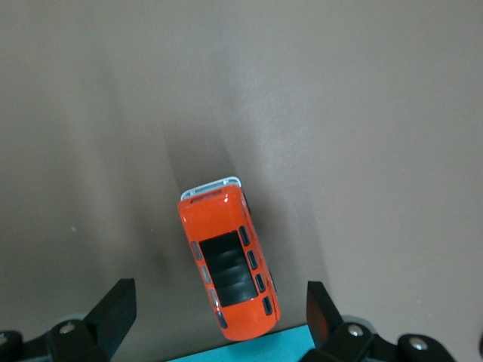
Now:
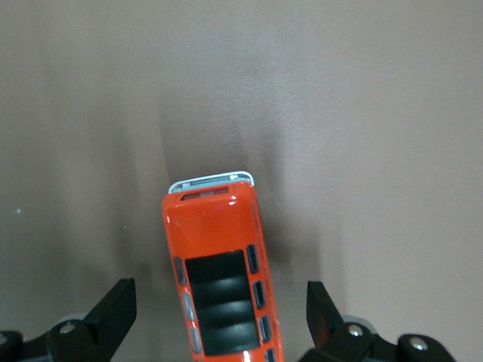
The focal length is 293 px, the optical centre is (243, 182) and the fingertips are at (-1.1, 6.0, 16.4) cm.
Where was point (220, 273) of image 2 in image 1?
[224, 248]
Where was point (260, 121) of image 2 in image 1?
[241, 139]
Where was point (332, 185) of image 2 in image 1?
[301, 179]
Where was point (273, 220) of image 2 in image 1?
[260, 209]
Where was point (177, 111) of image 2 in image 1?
[178, 140]
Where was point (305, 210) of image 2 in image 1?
[283, 200]
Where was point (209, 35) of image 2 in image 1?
[194, 83]
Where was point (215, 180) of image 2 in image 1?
[212, 186]
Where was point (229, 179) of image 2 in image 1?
[222, 184]
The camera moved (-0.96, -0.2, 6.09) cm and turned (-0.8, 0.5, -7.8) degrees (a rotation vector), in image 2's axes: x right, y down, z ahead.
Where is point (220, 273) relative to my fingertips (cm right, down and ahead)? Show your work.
Match in image 1: (224, 248)
Lens distortion: small
With the camera's turn undone = (224, 248) rotated by (0.8, -0.5, 7.8) degrees = (213, 240)
Shift in y = 240 - 273 = -33 px
Pixels from centre = 240 - 182 = 58 px
Depth = (focal length × move down - pixels from centre × move ahead) / shift = (293 × (-0.2) - 58 × 6.09) / (-33) = (-58.6 - 353.22) / (-33) = -411.82 / (-33) = 12.5 cm
Right of the camera = (x - centre x) × depth / focal length = (220 - 243) × 12.5 / 293 = -1.0 cm
Down from the camera = (y - centre y) × depth / focal length = (273 - 182) × 12.5 / 293 = 3.9 cm
From the fingertips = (right, down, depth) - fingertips = (-1.0, 3.9, 12.5) - (-1.1, 6.0, 16.4) = (0.1, -2.1, -3.9) cm
Between the fingers? no
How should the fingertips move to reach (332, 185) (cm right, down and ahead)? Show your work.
Match in image 1: (301, 179)
Lens distortion: small
With the camera's turn undone = (301, 179) rotated by (0.8, -0.5, 7.8) degrees = (299, 183)
Shift in x = 299 - 332 = -33 px
Pixels from centre = 299 - 243 = 56 px
Depth = (focal length × move right - pixels from centre × move ahead) / shift = (293 × (-0.96) - 56 × 6.09) / (-33) = (-281.28 - 341.04) / (-33) = -622.32 / (-33) = 18.9 cm
Right of the camera = (x - centre x) × depth / focal length = (332 - 243) × 18.9 / 293 = 5.7 cm
Down from the camera = (y - centre y) × depth / focal length = (185 - 182) × 18.9 / 293 = 0.2 cm
From the fingertips = (right, down, depth) - fingertips = (5.7, 0.2, 18.9) - (-1.1, 6.0, 16.4) = (6.8, -5.8, 2.5) cm
Between the fingers? no
